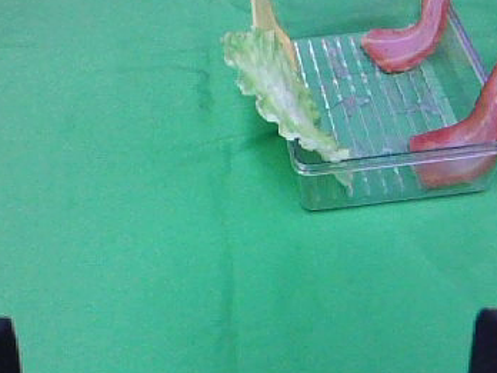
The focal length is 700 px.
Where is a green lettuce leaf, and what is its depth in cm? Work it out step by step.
Location: (267, 76)
Opposite edges: (238, 31), (314, 151)
Span in pixels = √((314 − 238)² + (151 − 31)²) = 142 px
True span ≈ 8.8 cm
Depth = focal length × true span ÷ span in pixels = 700 × 8.8 ÷ 142 = 43.4 cm
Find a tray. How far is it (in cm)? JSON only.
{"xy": [373, 109], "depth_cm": 50.4}
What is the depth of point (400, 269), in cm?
41.7
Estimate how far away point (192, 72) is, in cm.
54.1
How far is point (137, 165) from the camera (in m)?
0.481
